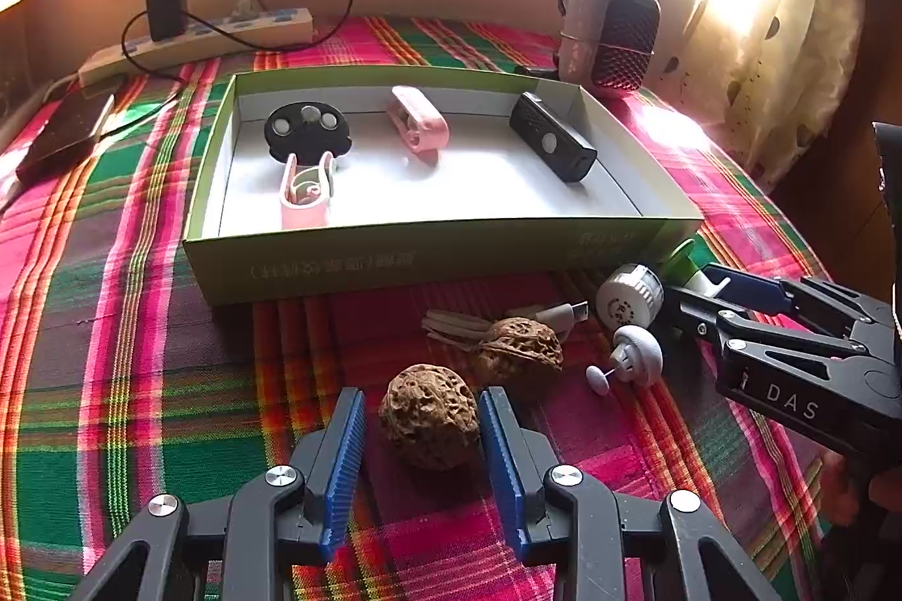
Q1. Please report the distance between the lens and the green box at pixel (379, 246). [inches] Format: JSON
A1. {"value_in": 5.4}

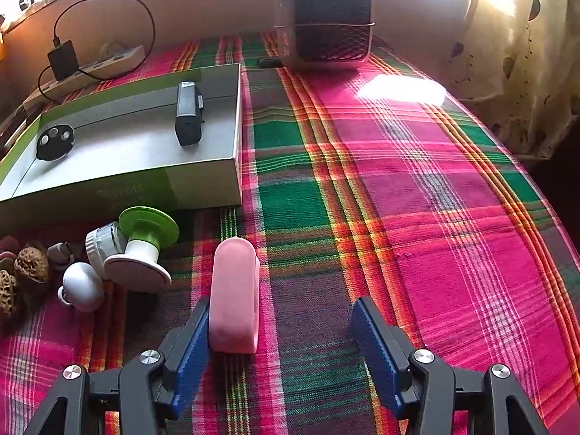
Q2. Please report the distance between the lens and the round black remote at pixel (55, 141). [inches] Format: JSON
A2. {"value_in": 7.5}

